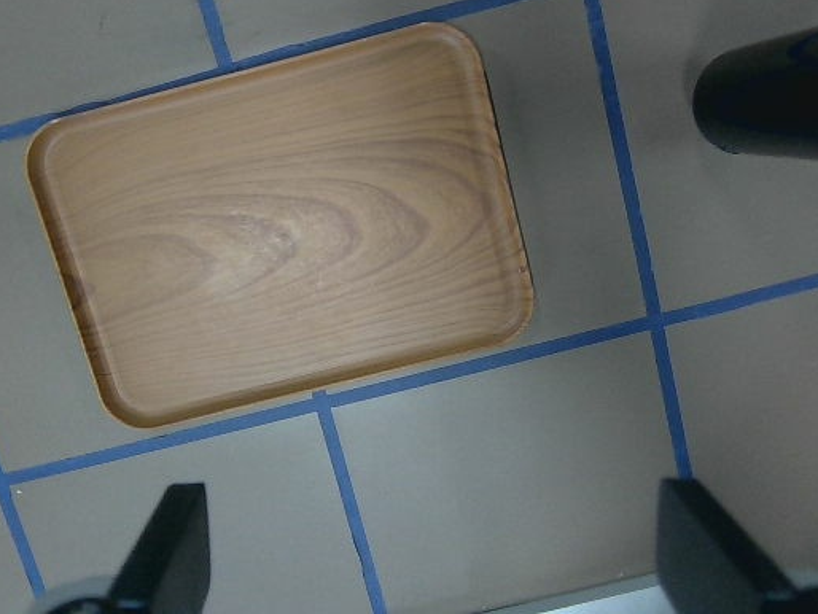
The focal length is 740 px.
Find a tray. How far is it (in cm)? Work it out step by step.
Pixel: (293, 225)
Opposite edges: (65, 286), (504, 172)
Span in pixels = √((504 - 65)² + (286 - 172)²) = 454 px
Physical span ≈ 30.9 cm
Depth = focal length × physical span / span in pixels = 740 × 30.9 / 454 = 50.4 cm
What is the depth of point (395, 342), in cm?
51.5
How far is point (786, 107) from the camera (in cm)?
37.4
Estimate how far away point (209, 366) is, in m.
0.517
